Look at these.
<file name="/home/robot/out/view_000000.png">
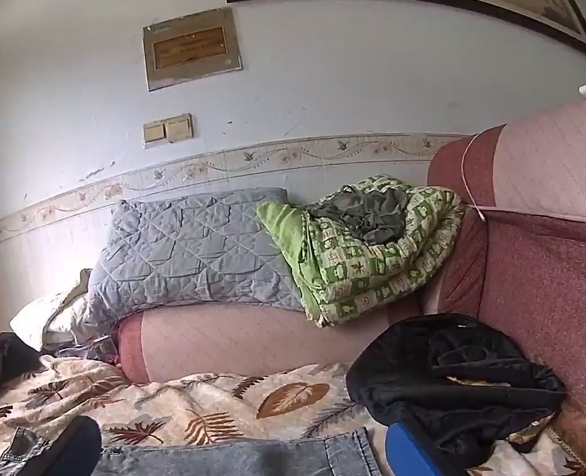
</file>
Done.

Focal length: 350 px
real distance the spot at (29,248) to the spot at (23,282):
14.8 cm
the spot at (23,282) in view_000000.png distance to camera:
105.0 cm
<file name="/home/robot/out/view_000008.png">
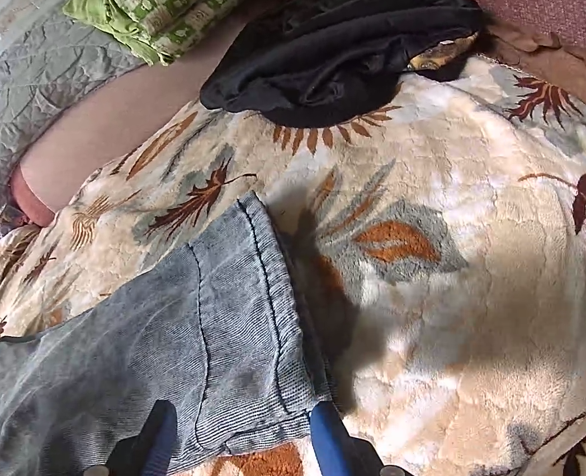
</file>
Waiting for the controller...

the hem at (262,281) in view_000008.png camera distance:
19.6 cm
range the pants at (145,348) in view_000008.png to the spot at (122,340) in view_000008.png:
3.4 cm
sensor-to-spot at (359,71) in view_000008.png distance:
32.3 cm
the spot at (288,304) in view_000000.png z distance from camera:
79.2 cm
